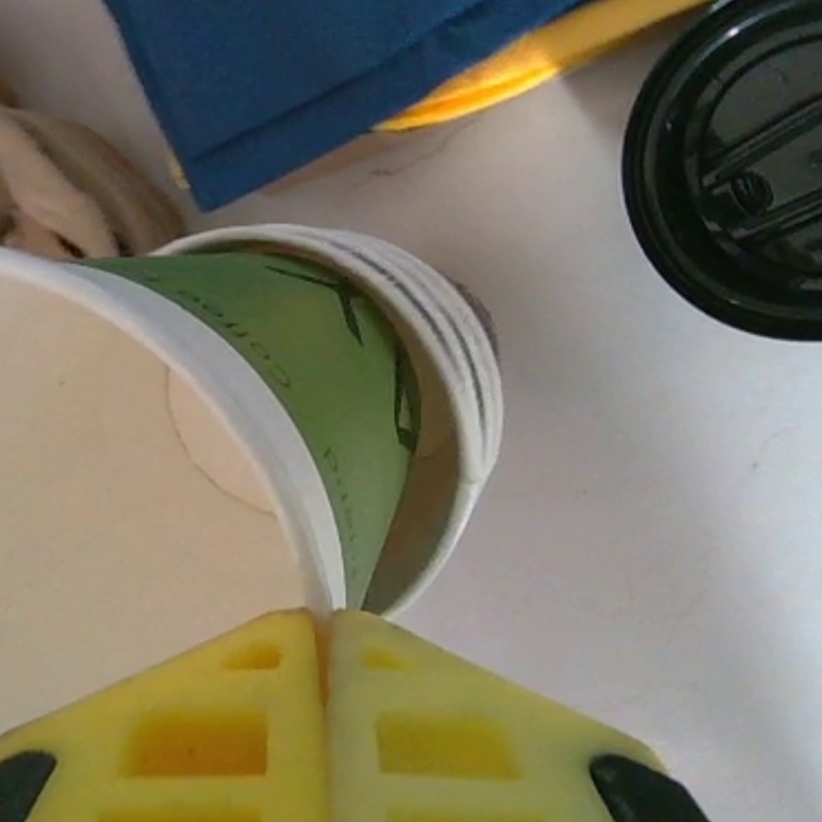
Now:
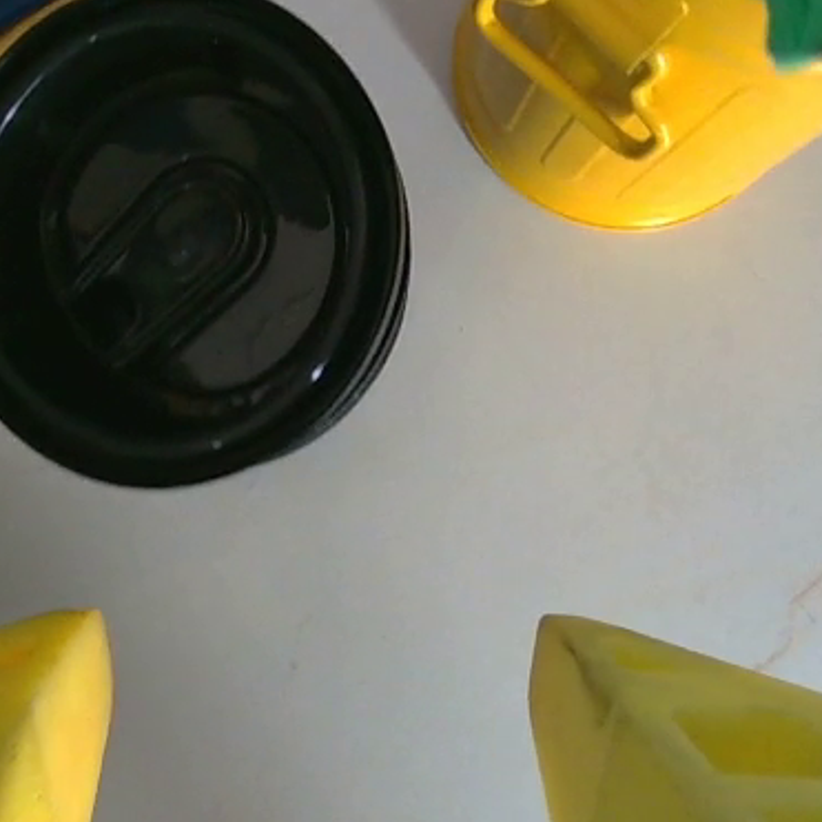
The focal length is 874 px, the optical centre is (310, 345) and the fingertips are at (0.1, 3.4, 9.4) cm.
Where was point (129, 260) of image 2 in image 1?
[769, 162]
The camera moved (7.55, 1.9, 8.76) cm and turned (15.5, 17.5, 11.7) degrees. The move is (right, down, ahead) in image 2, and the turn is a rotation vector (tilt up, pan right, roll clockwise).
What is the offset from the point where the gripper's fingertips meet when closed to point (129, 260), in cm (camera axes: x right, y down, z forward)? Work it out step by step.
Same point in image 1: (769, 162)
Lens distortion: small
With the camera's turn undone = (769, 162) rotated by (-15.5, -17.5, -11.7) degrees = (443, 354)
Shift in x = 443 - 129 = 314 px
Pixels from centre = 443 - 310 = 133 px
Depth = (focal length · move right - pixels from centre · move ahead) / shift = (874 · 7.55 - 133 · 8.76) / 314 = (6598.7 - 1165.08) / 314 = 5433.62 / 314 = 17.3 cm
Right of the camera = (x - centre x) · depth / focal length = (129 - 310) · 17.3 / 874 = -3.6 cm
Down from the camera = (y - centre y) · depth / focal length = (260 - 345) · 17.3 / 874 = -1.7 cm
From the fingertips = (right, down, depth) - fingertips = (-3.6, -1.7, 17.3) - (0.1, 3.4, 9.4) = (-3.7, -5.1, 7.9) cm
Between the fingers? no
